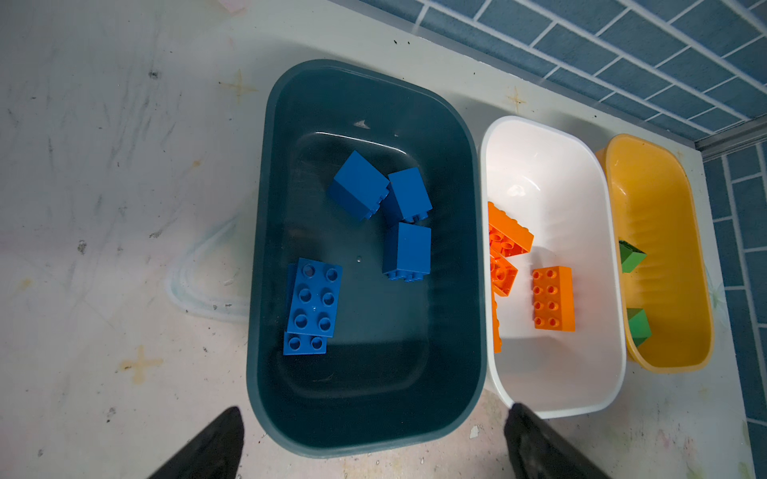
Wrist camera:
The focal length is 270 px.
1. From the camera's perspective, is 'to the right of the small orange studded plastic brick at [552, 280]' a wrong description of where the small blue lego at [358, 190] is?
yes
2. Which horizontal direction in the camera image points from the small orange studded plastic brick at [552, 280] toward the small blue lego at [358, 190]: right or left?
left
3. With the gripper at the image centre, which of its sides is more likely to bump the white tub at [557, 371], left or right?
right
